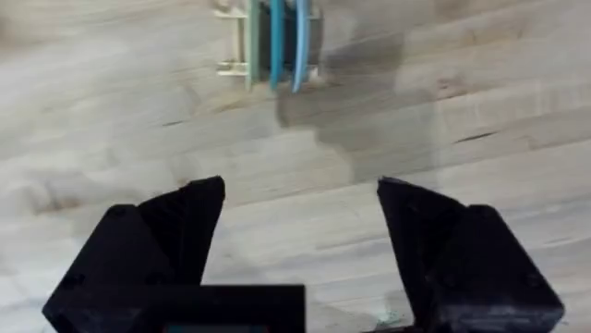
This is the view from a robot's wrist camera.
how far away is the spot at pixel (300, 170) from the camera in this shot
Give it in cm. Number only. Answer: 47.4
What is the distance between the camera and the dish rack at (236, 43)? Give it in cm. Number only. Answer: 43.2
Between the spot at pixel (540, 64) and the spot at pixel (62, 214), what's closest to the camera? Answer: spot at pixel (540, 64)
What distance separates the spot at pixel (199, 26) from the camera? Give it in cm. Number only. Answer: 43.3
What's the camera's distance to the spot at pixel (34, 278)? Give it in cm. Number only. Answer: 54.5
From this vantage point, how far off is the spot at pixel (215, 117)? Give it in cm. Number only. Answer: 46.3
